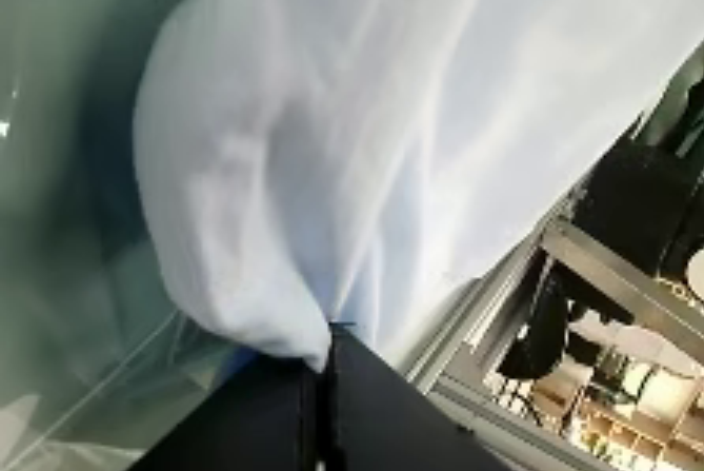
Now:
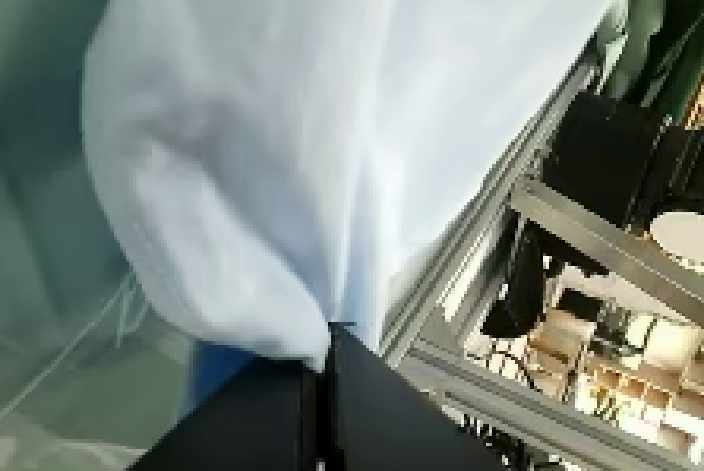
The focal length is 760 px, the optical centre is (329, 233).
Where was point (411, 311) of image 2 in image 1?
[437, 347]
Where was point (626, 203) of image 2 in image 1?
[658, 254]
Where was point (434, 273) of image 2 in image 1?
[462, 309]
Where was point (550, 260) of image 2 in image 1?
[573, 304]
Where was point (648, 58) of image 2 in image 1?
[687, 109]
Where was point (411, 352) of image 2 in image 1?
[435, 387]
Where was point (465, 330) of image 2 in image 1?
[484, 367]
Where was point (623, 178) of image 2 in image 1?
[656, 228]
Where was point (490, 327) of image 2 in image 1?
[507, 367]
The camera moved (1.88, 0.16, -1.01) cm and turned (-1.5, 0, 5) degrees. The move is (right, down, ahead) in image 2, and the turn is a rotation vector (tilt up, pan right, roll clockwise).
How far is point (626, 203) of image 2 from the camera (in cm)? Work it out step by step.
In image 1: (658, 254)
Lens distortion: small
Without the rotation = (658, 254) rotated by (1.5, 0, -5) degrees = (658, 205)
Disparity in x = 658 - 626 = 32 px
Pixels from centre = 658 - 329 = 329 px
Depth = (focal length * move right - pixels from centre * move ahead) / disparity = (760 * 1.88 - 329 * (-1.01)) / 32 = (1428.8 - (-332.29)) / 32 = 1761.09 / 32 = 55.0 cm
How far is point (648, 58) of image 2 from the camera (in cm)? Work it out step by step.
In image 1: (687, 109)
Lens distortion: small
Without the rotation = (687, 109) rotated by (1.5, 0, -5) degrees = (676, 58)
Disparity in x = 676 - 648 = 28 px
Pixels from centre = 676 - 329 = 347 px
Depth = (focal length * move right - pixels from centre * move ahead) / disparity = (760 * 1.88 - 347 * (-1.01)) / 28 = (1428.8 - (-350.47)) / 28 = 1779.27 / 28 = 63.5 cm
